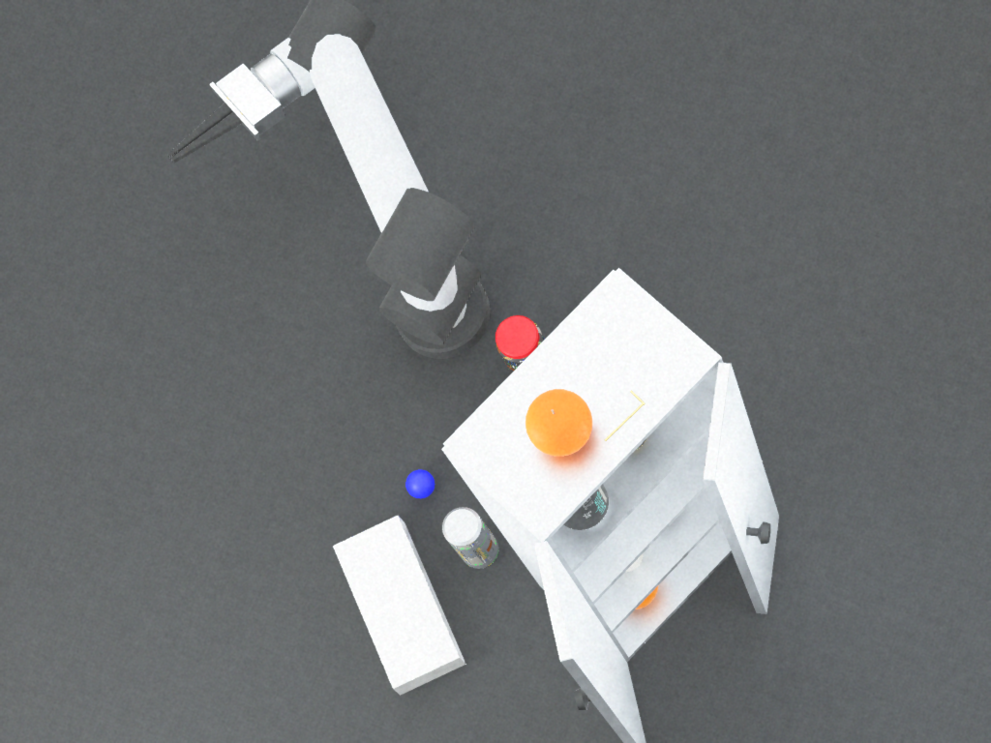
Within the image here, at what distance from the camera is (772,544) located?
11.355 feet

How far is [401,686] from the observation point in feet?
11.457

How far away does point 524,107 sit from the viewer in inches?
148.36

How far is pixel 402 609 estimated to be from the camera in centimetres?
351.9

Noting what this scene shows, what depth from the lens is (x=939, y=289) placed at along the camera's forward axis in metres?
3.567

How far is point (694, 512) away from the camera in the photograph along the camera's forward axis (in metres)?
3.353

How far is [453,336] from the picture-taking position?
143.30 inches

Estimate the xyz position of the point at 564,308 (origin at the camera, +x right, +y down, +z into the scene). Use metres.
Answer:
(0.097, -0.089, 3.660)

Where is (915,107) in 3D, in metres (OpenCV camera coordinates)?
(0.589, -0.370, 3.657)

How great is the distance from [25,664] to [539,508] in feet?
3.506

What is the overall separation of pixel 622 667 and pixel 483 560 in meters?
0.259

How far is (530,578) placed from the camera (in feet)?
11.634

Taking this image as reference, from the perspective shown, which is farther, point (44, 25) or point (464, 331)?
point (44, 25)

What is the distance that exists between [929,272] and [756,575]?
1.791ft

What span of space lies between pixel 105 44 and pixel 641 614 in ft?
3.992

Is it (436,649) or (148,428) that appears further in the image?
(148,428)
